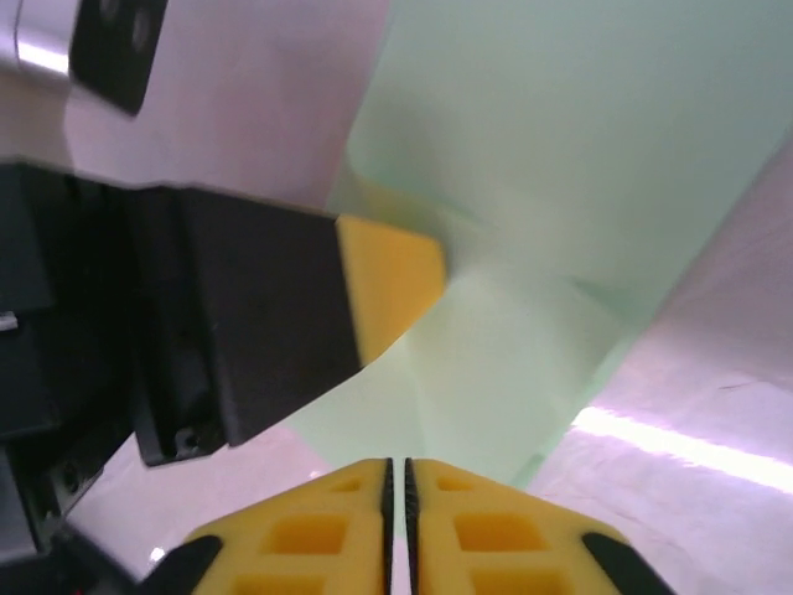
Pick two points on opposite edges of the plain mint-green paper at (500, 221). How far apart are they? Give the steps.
Actual span ≈ 10.1 cm
Opposite edges: (335, 190), (693, 257)
Apparent span = sqrt((693 - 335)^2 + (257 - 190)^2) = 364 px
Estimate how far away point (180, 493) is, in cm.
26.5
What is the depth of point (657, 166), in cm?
10.7
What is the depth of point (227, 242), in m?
0.10
